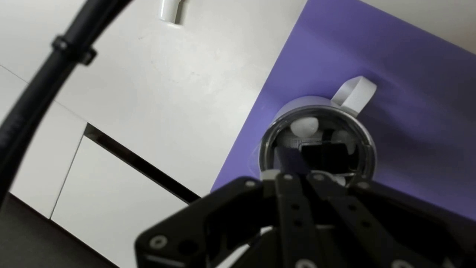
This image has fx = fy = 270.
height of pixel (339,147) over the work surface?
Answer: 10.9 cm.
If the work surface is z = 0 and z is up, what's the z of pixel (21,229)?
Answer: 2.0 cm.
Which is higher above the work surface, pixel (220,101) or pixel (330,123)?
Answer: Pixel (330,123).
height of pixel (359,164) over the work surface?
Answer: 10.9 cm.
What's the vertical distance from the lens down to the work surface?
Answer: 30.3 cm.
